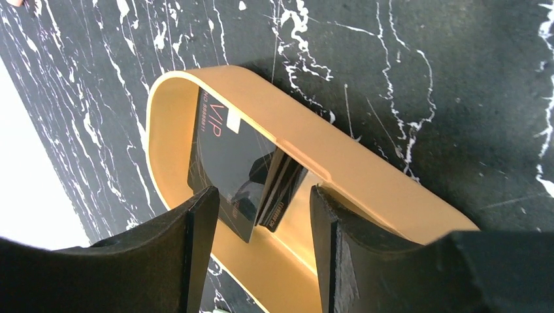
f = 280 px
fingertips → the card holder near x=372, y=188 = 6.3 centimetres
